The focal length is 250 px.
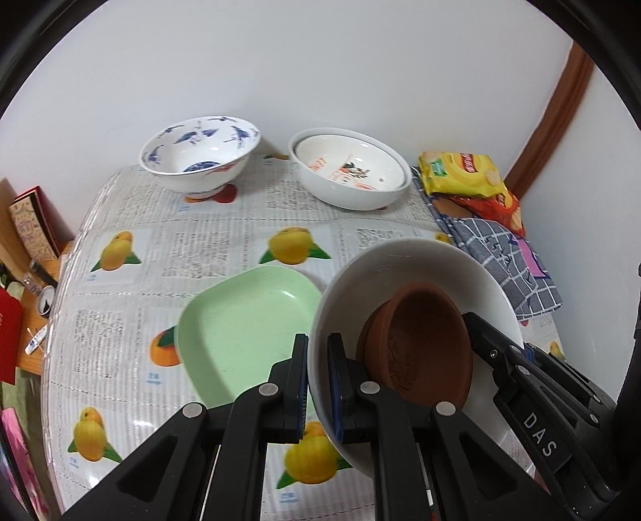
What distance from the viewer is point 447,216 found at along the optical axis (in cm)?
39.7

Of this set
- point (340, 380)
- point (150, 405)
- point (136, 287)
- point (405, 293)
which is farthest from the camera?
point (136, 287)

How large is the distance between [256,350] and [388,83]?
472 mm

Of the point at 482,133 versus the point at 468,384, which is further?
the point at 482,133

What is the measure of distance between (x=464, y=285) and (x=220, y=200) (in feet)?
1.083

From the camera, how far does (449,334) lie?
0.122m

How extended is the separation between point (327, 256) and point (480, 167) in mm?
369

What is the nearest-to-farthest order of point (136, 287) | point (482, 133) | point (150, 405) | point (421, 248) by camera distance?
point (421, 248)
point (150, 405)
point (136, 287)
point (482, 133)

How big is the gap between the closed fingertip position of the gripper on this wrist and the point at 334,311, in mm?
32

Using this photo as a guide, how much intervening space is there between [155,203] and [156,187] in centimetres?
4.4

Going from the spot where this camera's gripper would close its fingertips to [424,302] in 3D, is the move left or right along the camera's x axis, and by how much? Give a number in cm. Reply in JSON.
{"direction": "right", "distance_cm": 5.6}

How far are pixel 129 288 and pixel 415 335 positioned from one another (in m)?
0.300

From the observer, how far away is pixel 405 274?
0.440ft

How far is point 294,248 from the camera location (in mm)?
300

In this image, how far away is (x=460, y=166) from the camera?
388mm

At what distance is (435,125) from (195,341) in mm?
563

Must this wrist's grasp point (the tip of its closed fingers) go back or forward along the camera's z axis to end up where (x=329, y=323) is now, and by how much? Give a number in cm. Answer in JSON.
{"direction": "back", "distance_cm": 2.7}

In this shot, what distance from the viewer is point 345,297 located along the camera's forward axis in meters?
0.112

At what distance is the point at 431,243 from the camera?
4.86 inches

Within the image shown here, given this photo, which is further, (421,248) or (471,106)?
(471,106)

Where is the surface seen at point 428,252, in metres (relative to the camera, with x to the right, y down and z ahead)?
(0.062, -0.015, 0.128)

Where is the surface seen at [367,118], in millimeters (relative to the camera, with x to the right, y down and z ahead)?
(94, -304, 388)

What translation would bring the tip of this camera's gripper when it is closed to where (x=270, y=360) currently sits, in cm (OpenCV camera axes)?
(-4.4, 4.2, 8.9)

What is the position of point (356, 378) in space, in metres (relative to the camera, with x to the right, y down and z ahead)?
(0.015, 0.036, 0.085)

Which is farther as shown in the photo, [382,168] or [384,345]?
[382,168]

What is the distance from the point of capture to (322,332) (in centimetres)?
9.9

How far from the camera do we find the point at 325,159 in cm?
40.4
